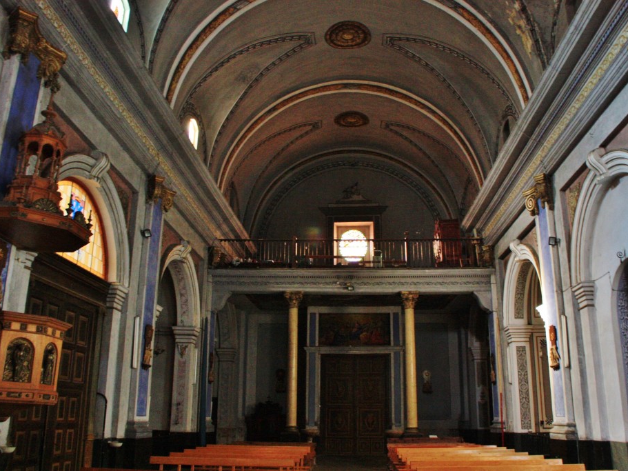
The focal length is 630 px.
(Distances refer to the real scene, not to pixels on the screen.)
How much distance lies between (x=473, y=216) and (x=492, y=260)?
1.26 m

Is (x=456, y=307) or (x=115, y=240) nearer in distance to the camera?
(x=115, y=240)

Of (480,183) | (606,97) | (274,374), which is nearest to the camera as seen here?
(606,97)

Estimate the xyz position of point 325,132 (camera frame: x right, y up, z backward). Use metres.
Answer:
(0.34, 3.18, -19.50)

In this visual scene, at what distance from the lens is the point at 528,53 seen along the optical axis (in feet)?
36.7

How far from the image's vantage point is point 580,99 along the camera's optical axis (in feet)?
30.3

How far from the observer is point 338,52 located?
597 inches

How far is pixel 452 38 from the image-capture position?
13.0 m

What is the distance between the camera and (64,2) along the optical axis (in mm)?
7671

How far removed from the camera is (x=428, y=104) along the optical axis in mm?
16277

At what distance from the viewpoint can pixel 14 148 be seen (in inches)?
262

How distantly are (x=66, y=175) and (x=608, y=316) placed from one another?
25.0 ft

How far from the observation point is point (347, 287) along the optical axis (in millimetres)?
15468

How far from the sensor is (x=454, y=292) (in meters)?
15.4

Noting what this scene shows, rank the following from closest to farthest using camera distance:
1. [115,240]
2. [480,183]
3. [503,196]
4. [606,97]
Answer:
[606,97] → [115,240] → [503,196] → [480,183]

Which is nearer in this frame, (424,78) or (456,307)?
(424,78)

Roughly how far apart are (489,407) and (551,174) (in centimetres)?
845

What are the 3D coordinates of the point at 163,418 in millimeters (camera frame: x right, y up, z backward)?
(-3255, -3940, -13714)

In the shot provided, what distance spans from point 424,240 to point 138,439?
324 inches

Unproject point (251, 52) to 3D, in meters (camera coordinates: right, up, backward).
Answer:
(-1.37, 3.99, -13.86)

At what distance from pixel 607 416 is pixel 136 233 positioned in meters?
7.79

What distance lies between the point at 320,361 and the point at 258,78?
8.09 metres

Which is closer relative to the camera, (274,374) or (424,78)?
(424,78)
